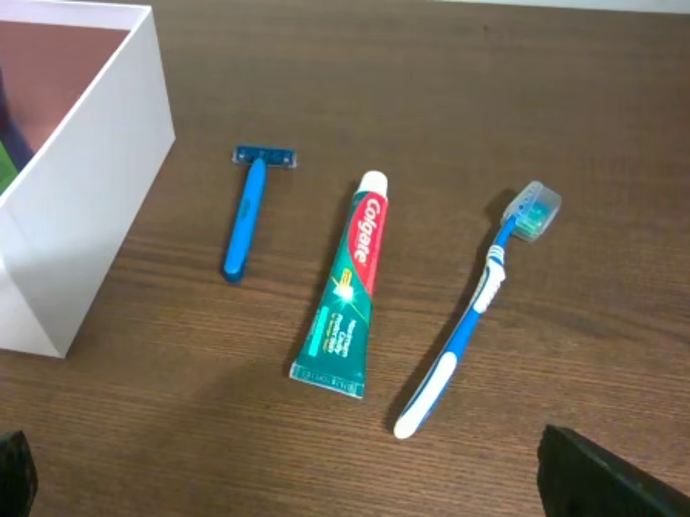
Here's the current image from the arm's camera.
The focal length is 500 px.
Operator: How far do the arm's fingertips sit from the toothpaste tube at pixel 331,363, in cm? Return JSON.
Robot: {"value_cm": 14.3}
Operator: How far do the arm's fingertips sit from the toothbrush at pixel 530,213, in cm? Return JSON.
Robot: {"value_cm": 26.0}
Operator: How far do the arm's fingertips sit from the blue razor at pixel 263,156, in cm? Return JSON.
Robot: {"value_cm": 27.1}
